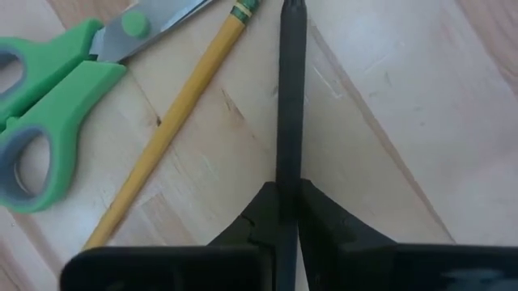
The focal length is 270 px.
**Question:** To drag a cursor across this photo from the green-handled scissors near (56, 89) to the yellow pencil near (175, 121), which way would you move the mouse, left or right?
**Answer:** Right.

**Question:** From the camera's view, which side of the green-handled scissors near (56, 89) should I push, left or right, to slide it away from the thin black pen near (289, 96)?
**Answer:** Right.

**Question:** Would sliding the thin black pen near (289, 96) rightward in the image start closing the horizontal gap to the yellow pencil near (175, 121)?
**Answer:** No.

